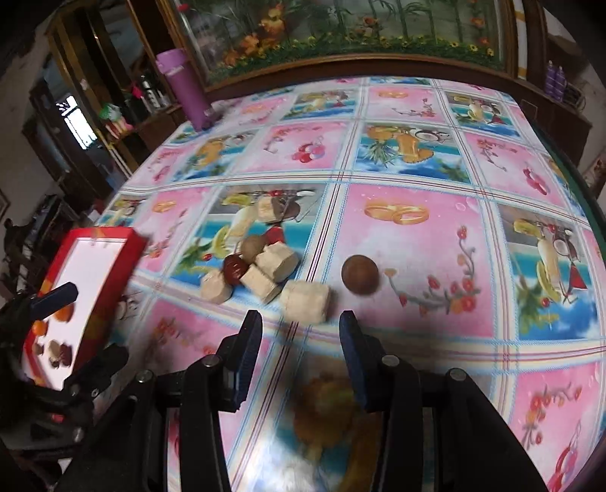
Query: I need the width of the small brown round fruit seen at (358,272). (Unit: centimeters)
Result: 2.3 centimeters
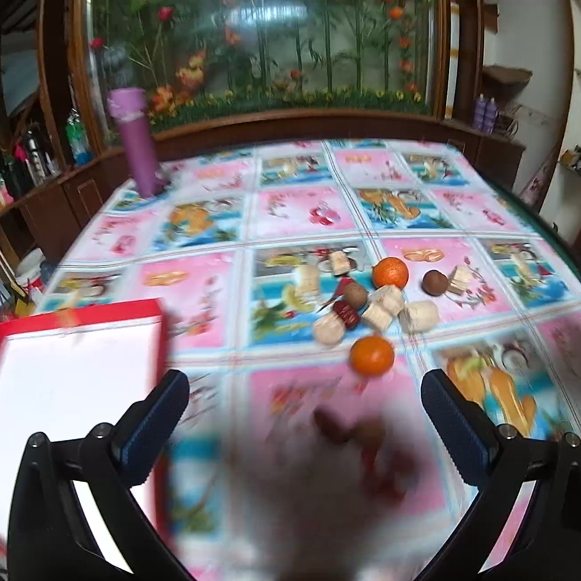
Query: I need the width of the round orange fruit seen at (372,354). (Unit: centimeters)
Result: 3.1 centimeters
